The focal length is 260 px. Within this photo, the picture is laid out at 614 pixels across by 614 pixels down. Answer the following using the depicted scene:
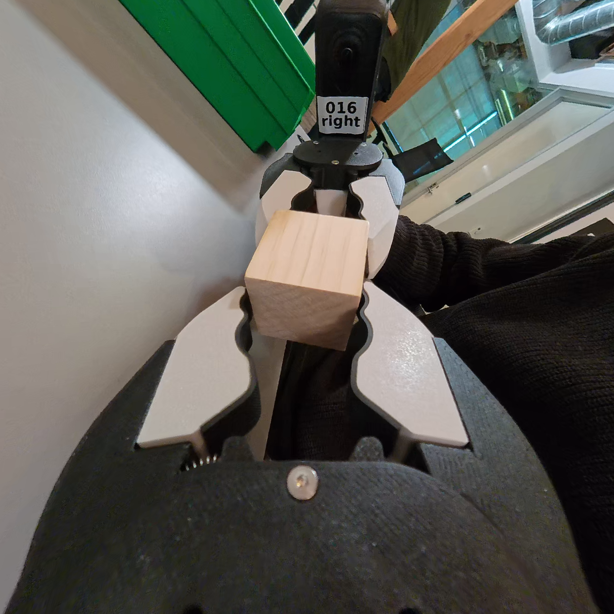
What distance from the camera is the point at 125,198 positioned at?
0.560 ft

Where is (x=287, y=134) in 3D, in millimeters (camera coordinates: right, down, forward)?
(-24, -215, 321)

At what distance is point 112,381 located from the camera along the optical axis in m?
0.123

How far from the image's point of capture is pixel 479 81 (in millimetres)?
4122

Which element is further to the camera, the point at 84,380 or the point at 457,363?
the point at 84,380

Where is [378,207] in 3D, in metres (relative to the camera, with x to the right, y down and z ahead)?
(0.046, -0.064, 0.166)

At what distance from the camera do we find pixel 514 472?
0.178ft

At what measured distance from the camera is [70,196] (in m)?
0.145

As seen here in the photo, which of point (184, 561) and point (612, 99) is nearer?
point (184, 561)

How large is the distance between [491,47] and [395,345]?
601.6 cm

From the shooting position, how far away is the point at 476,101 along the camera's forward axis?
425.1 centimetres

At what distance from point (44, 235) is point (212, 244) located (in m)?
0.102

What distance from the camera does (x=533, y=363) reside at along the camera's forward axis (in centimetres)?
22.1

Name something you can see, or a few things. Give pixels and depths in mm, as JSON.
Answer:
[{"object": "wooden cube", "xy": [307, 279], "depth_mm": 111}]

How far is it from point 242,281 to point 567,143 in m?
3.402

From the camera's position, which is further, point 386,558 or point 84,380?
point 84,380

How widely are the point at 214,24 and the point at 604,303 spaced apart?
45.5 cm

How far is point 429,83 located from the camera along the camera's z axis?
408.7cm
